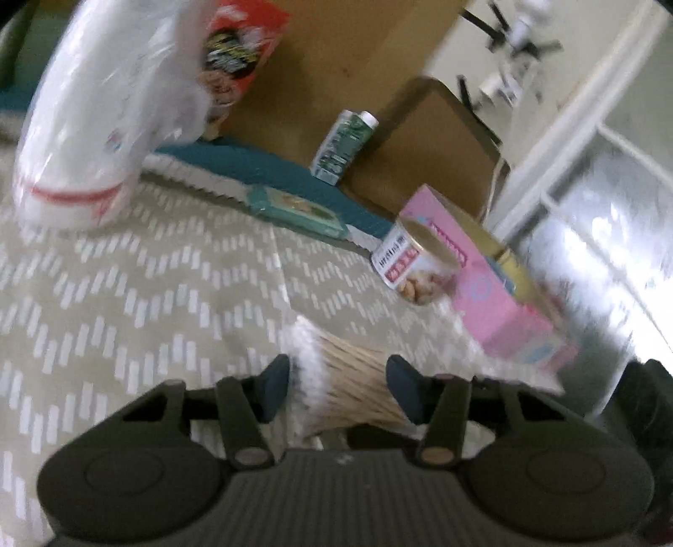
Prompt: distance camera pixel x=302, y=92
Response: 40.8 centimeters

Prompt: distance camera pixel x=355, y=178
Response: 53.2 centimeters

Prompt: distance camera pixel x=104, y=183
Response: 12.6 centimeters

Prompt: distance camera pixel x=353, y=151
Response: 44.4 centimeters

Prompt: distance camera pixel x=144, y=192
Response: 18.5 centimeters

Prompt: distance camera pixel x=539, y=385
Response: 37.2 centimeters

